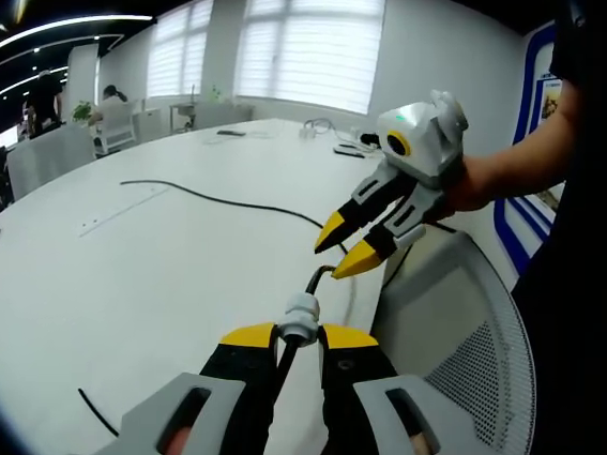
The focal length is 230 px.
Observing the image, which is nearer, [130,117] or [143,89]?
[130,117]

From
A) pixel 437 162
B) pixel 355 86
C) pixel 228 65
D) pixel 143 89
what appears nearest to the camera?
pixel 437 162

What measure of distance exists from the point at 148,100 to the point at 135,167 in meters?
4.362

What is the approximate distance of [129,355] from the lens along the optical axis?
0.604 feet

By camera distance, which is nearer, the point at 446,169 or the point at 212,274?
the point at 446,169

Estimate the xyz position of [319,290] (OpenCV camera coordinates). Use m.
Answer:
(0.025, 0.099, 0.346)

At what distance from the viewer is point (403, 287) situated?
32.4 cm

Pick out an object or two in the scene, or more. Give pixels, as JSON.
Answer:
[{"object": "cable gland", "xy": [299, 317]}]

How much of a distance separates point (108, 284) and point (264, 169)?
1.979ft

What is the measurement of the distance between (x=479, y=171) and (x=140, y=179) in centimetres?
81.2

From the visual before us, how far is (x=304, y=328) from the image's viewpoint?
110mm

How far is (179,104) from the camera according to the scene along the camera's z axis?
8.563 feet

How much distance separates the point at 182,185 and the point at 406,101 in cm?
217.8

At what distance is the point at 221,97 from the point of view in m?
2.699

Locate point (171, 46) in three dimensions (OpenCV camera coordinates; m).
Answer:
(-2.349, -3.263, 2.570)

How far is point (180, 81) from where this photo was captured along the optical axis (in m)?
2.836

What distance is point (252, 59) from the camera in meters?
2.283

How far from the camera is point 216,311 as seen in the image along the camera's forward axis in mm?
281
